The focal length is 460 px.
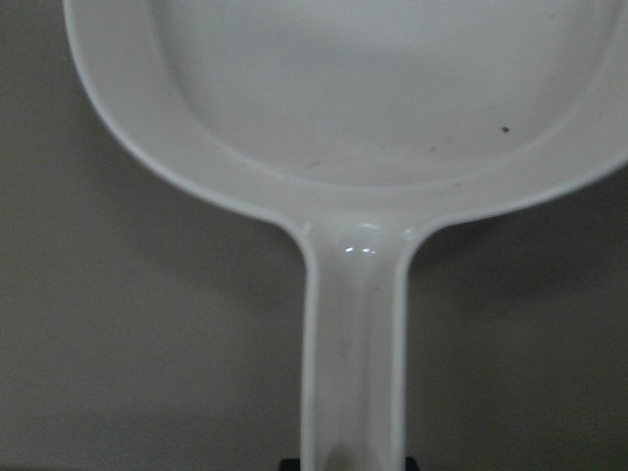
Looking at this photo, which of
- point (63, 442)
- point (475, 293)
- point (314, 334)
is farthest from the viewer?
point (63, 442)

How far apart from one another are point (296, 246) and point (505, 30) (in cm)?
12.4

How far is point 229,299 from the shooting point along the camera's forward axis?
208 millimetres

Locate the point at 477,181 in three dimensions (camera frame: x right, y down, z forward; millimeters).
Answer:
(62, -22, 174)

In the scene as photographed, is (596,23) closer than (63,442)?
Yes

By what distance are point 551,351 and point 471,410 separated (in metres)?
0.043

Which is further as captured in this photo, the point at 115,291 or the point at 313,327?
the point at 115,291

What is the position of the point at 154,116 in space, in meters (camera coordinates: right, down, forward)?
(-0.062, -0.047, 0.176)

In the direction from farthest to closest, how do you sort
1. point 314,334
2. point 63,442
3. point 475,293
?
point 63,442 → point 475,293 → point 314,334

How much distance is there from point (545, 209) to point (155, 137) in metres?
0.160

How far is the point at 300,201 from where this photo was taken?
169mm

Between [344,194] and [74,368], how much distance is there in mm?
155

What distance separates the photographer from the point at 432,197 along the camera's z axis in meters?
0.171

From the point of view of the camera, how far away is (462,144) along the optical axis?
0.185m

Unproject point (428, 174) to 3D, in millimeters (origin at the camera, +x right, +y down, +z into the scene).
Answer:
(46, -26, 184)

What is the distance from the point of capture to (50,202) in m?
0.211

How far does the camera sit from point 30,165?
8.25 inches

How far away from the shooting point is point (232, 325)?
209 millimetres

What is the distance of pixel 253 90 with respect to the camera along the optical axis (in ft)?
0.635

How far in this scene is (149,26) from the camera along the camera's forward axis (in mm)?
190

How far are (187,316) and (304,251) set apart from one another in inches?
3.29

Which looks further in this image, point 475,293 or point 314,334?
point 475,293

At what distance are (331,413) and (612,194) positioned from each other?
146 millimetres
